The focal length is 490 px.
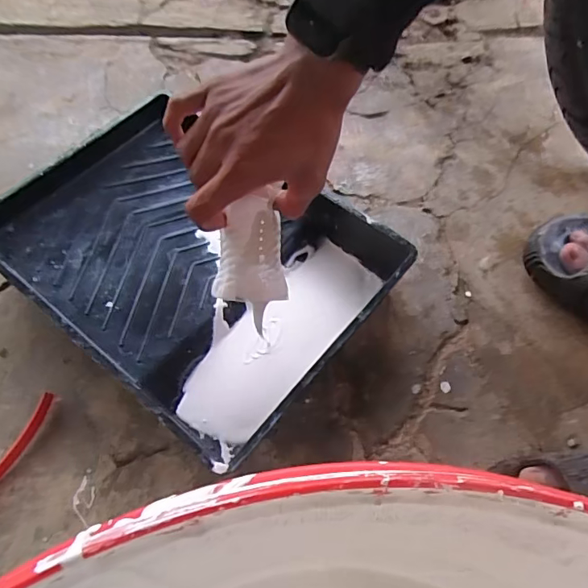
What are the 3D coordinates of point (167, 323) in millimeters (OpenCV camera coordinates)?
(-123, 29, 477)

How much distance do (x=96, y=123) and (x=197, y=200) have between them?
39.4 cm

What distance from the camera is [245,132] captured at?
328 millimetres

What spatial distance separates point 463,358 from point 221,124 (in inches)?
12.97

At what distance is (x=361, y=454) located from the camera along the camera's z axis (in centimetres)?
45.5

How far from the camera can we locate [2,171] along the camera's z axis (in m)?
0.606

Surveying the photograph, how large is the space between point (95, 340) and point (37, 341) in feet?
0.280

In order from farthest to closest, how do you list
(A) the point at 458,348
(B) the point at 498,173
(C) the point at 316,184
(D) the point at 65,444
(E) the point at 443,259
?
1. (B) the point at 498,173
2. (E) the point at 443,259
3. (A) the point at 458,348
4. (D) the point at 65,444
5. (C) the point at 316,184

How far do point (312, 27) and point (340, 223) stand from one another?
23.7 centimetres

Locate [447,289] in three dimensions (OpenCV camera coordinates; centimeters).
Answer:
(17.0, -0.5, 53.2)

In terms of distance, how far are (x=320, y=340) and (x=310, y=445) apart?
0.107 meters

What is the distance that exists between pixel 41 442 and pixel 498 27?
32.80 inches

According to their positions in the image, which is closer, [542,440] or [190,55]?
[542,440]

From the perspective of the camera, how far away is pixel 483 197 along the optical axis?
1.940 feet

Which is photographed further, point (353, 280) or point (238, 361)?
point (353, 280)

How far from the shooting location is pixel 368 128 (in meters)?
0.648

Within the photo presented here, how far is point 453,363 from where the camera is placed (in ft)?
1.603

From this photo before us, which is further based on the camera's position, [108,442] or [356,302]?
[356,302]

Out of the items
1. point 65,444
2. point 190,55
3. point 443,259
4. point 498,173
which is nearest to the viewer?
point 65,444

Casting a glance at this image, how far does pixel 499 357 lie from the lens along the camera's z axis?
1.610 feet

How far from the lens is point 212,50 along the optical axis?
2.368 feet

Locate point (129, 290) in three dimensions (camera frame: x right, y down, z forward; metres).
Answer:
(-0.164, -0.003, 0.489)

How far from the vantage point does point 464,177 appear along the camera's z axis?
1.998 feet
